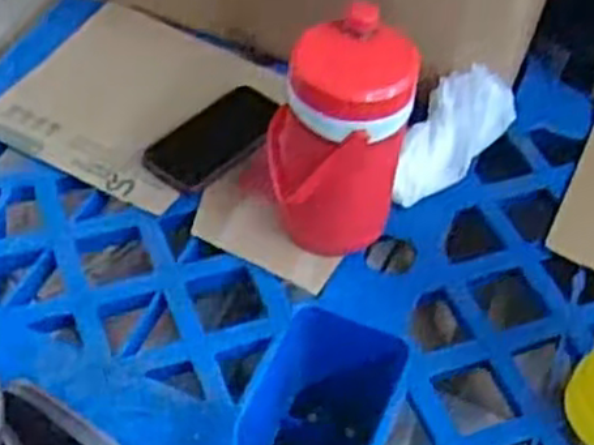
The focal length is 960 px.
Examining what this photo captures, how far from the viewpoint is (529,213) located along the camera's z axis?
3.246ft

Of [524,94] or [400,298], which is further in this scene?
[524,94]

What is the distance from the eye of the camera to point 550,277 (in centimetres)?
93.9

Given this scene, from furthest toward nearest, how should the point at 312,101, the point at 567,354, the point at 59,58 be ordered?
1. the point at 59,58
2. the point at 567,354
3. the point at 312,101

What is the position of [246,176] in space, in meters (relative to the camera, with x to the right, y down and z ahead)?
(-0.052, -0.047, 0.986)

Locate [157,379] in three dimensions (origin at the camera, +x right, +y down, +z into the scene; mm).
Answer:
(-121, 136, 827)

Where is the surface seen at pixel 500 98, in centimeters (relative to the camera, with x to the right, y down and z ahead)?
(21.3, -13.0, 100.8)

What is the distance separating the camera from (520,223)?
986 millimetres

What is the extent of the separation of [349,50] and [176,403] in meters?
0.33

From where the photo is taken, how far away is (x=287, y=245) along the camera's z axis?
911 millimetres

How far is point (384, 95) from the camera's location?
0.80m

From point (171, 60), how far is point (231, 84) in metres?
0.09

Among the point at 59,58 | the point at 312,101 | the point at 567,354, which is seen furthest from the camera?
the point at 59,58

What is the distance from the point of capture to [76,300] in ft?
2.83

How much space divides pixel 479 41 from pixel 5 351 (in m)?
0.55

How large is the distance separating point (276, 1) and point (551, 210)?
38.5 cm

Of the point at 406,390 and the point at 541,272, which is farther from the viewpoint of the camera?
the point at 541,272

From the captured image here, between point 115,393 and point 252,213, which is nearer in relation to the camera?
point 115,393

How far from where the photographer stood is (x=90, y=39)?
3.591ft

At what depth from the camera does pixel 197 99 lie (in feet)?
3.47

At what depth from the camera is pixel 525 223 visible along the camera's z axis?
98.6cm

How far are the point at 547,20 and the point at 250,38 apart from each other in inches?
13.97

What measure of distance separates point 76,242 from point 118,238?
40 millimetres
